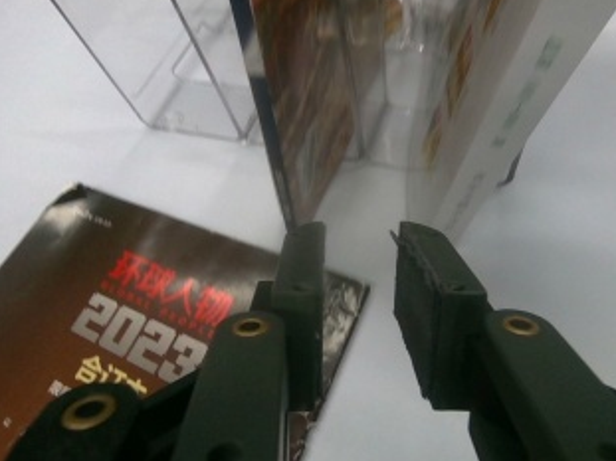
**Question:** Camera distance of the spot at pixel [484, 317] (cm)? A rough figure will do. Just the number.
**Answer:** 7

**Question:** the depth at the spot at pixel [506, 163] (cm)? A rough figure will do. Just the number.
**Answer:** 14

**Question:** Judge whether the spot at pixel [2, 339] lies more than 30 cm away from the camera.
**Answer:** no

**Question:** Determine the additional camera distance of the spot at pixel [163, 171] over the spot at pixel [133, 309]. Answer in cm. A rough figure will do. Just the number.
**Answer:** 5

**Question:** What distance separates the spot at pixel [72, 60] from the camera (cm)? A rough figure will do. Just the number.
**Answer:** 36

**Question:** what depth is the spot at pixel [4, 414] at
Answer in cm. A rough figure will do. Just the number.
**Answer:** 21

